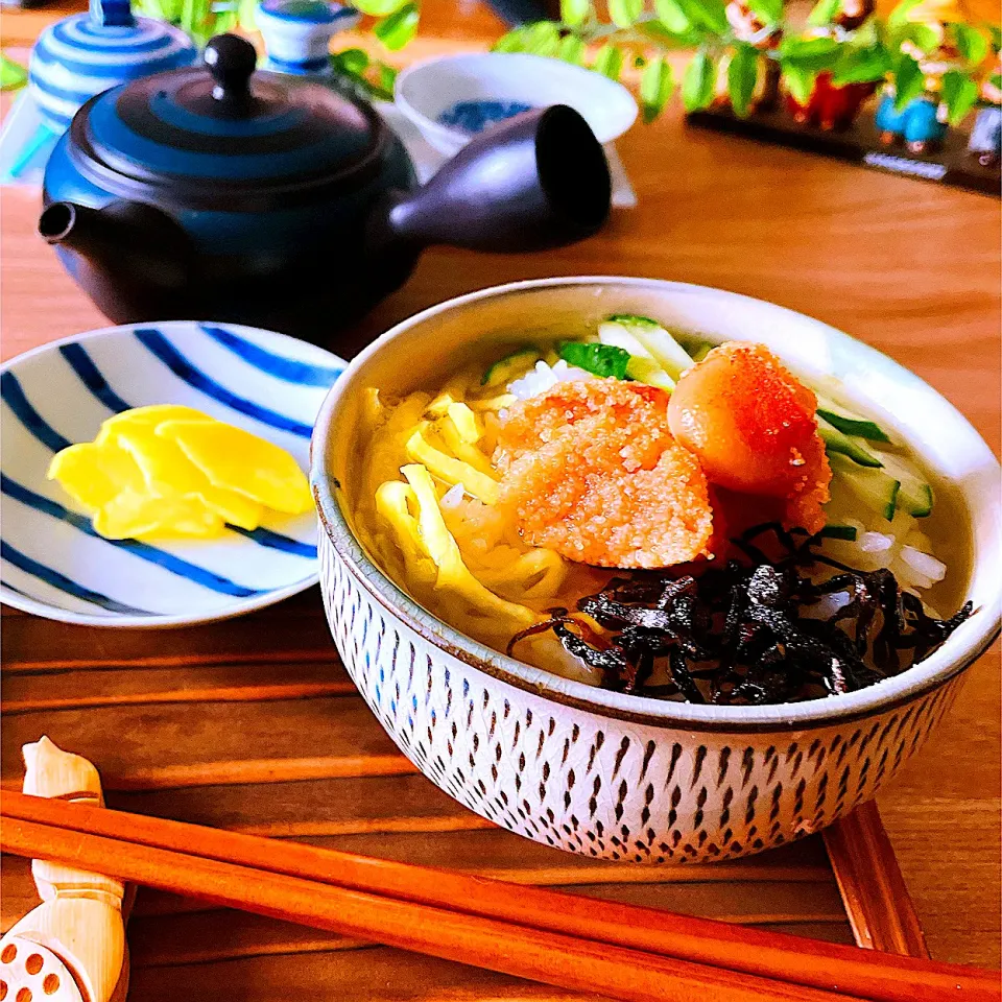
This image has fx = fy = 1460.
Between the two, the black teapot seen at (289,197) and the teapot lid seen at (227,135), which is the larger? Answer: The black teapot
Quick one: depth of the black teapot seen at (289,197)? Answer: Around 15.4 inches
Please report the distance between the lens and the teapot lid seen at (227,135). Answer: Around 15.6 inches
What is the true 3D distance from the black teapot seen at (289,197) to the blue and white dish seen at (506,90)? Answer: Around 7.3 inches
